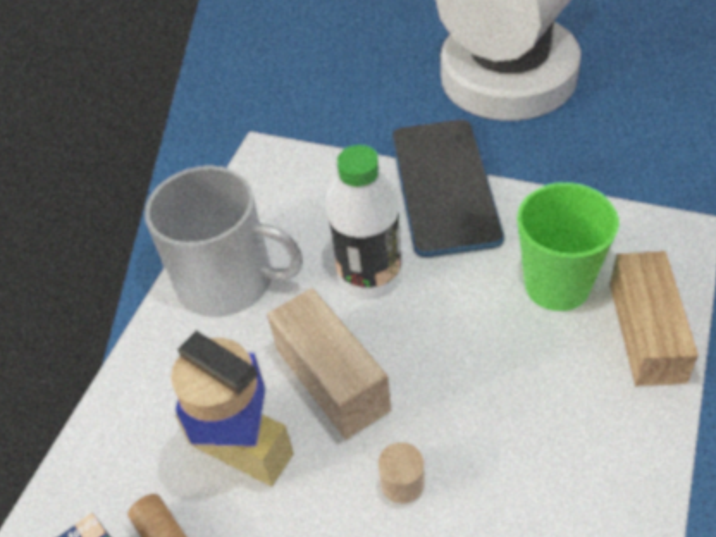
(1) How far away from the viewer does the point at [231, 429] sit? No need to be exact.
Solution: About 545 mm
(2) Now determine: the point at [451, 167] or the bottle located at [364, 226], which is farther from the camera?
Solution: The point at [451, 167]
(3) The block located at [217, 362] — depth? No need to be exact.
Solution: About 514 mm
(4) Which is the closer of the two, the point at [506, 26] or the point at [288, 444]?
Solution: The point at [288, 444]
